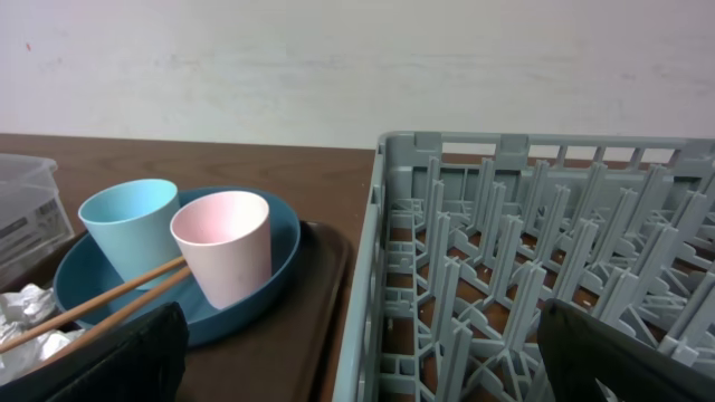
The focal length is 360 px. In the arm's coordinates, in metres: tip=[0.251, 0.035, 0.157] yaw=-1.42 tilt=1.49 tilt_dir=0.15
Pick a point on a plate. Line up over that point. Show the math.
Plate: pixel (85, 277)
Spot straight below the gripper: below the image
Offset right in the image: about -0.237 m
Offset up in the image: about 0.169 m
Image right, in the arm's axes = (cos(yaw), sin(yaw)) = (cos(-1.42), sin(-1.42)) = (0.150, -0.989)
Image up, in the arm's axes = (-sin(yaw), cos(yaw)) = (0.989, 0.150)
Move = offset right * image right + offset up * image up = -0.237 * (0.150, -0.989) + 0.169 * (0.989, 0.150) = (0.132, 0.260) m
Target = tip + move = (0.251, 0.035) + (0.132, 0.260) = (0.383, 0.295) m
Distance to move = sqrt(0.132^2 + 0.260^2) = 0.292 m
Already lined up (within 0.02 m)? 0.292 >= 0.02, so no
